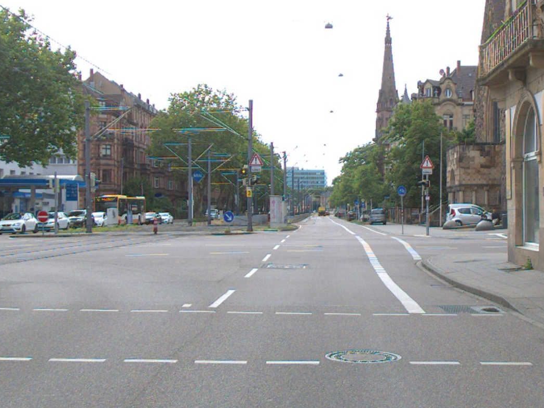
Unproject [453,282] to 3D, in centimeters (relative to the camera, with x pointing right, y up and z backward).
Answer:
(403, -167, -1834)

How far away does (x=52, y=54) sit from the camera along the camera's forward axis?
267ft

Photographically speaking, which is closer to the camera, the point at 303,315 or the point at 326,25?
the point at 303,315

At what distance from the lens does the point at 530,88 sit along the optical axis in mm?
19068

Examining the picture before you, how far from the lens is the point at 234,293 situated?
1515cm

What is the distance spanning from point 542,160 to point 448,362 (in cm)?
1122

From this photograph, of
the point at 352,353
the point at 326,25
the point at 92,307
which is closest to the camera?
the point at 352,353

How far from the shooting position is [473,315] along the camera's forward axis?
11.8 metres

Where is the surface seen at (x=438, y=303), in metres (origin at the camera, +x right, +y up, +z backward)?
(2.71, -1.54, -13.46)

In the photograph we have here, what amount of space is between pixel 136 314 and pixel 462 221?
5404cm

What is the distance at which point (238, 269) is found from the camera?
2127cm

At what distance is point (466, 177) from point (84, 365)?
6575cm

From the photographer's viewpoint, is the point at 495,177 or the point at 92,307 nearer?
the point at 92,307

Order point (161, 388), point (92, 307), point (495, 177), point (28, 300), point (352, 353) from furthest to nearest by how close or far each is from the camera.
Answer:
point (495, 177) → point (28, 300) → point (92, 307) → point (352, 353) → point (161, 388)

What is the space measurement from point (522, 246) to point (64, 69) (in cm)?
6756

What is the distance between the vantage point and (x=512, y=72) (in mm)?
19426

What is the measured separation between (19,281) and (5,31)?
62.6 m

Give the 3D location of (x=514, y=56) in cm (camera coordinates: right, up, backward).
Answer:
(548, 318, -1861)

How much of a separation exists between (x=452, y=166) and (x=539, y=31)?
58049 mm

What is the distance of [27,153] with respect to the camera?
251ft

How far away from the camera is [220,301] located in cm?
1366

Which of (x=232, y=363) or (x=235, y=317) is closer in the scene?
(x=232, y=363)

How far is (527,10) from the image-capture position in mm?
17422
